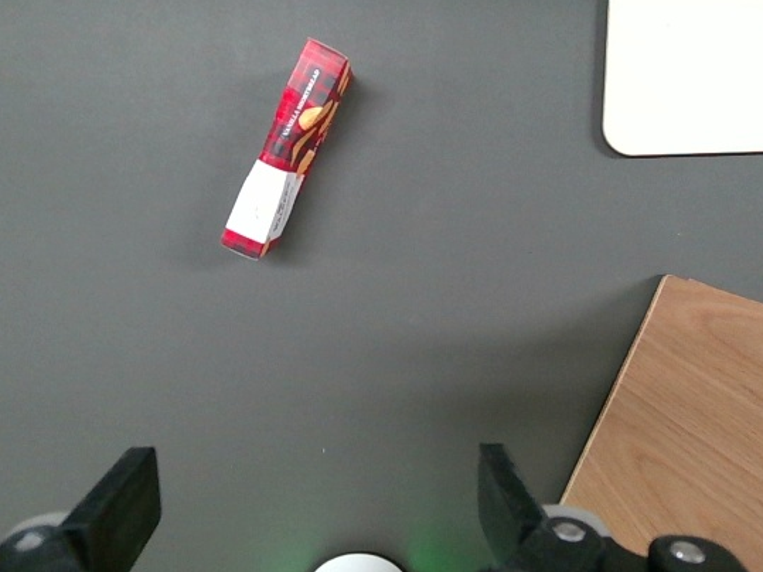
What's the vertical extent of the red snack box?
about 10.6 cm
